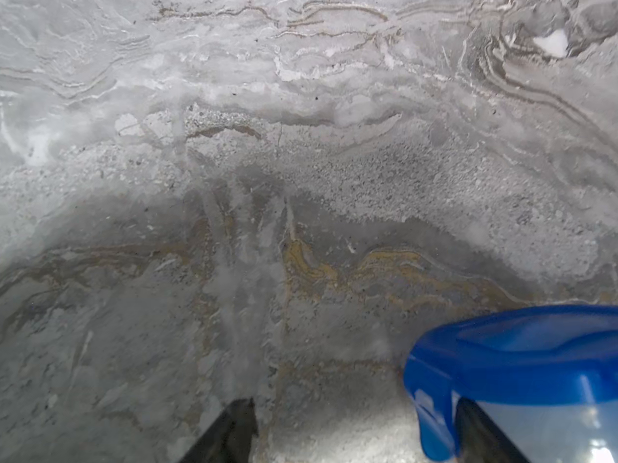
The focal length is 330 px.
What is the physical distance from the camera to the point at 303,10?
0.20 metres

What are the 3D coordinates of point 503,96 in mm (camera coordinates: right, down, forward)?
(113, -73, 176)

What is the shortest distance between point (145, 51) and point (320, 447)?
217mm

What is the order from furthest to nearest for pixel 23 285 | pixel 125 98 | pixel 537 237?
pixel 125 98 → pixel 23 285 → pixel 537 237

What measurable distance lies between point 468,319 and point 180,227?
0.15m

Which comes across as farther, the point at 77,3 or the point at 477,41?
the point at 77,3

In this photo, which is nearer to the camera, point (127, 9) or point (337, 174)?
point (337, 174)

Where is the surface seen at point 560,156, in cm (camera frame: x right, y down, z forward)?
(14.0, -3.9, 16.4)

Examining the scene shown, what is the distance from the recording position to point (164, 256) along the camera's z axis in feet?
0.57

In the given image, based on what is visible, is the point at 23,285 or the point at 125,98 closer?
the point at 23,285

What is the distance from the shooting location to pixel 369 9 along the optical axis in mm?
198

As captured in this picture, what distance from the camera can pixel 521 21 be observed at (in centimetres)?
18.7

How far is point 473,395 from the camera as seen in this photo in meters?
0.10

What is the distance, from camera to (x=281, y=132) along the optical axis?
18.3 cm

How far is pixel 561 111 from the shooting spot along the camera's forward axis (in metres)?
0.17

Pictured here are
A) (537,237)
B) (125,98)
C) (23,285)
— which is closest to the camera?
(537,237)

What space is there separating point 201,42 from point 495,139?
0.576ft

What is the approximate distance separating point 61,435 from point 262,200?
129mm

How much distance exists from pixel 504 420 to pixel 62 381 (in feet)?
0.60

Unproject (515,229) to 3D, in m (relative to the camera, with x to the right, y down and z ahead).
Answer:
(0.108, -0.001, 0.157)

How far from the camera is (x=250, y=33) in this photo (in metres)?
0.20

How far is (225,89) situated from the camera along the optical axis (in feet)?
0.63

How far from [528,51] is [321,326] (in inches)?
7.59
